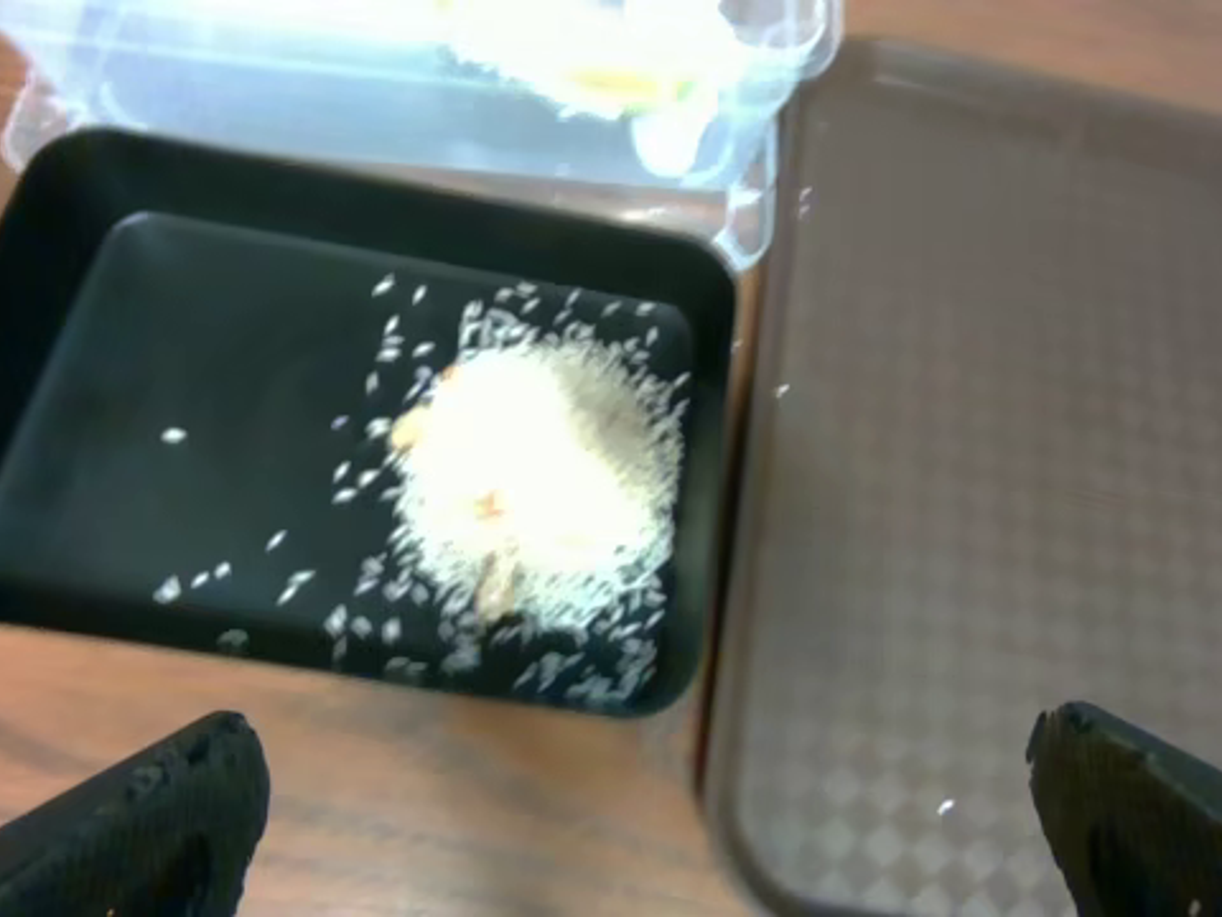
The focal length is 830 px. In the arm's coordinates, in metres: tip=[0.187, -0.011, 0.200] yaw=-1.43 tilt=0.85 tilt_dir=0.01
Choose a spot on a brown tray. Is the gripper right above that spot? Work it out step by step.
Brown tray: at (1080, 505)
Where the gripper would land: (551, 780)
Offset right in the image ≈ 0.219 m
Offset up in the image ≈ 0.111 m
Image right, in the arm's axes = (cos(yaw), sin(yaw)) = (cos(-1.43), sin(-1.43)) = (0.140, -0.990)
Image up, in the arm's axes = (-sin(yaw), cos(yaw)) = (0.990, 0.140)
Move = offset right * image right + offset up * image up = 0.219 * (0.140, -0.990) + 0.111 * (0.990, 0.140) = (0.141, -0.201) m
New position = tip + move = (0.187, -0.011) + (0.141, -0.201) = (0.328, -0.212) m
Length of the move = sqrt(0.141^2 + (-0.201)^2) = 0.246 m
Lined up (within 0.02 m)? 0.246 >= 0.02, so no
